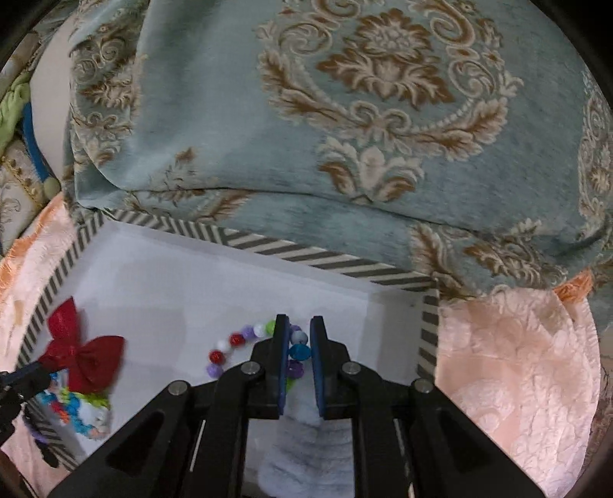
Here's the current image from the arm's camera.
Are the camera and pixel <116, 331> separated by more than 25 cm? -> No
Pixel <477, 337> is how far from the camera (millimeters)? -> About 132 mm from the camera.
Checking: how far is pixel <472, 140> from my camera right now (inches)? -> Around 4.8 in.
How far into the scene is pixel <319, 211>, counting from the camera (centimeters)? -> 17.7 cm.
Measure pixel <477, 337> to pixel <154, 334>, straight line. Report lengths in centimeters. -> roughly 24.4 cm
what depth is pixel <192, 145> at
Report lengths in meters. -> I'd say 0.182 m.
